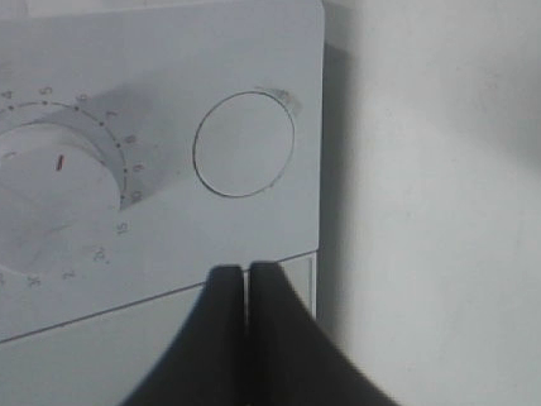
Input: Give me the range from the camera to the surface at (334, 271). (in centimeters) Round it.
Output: About 24 centimeters.
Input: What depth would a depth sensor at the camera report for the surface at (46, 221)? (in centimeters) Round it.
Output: About 16 centimeters.
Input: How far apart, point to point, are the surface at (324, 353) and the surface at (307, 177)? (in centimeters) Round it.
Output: About 13 centimeters.
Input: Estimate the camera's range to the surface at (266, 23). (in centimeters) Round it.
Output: About 18 centimeters.
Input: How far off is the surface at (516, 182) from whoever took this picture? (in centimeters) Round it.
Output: About 16 centimeters.
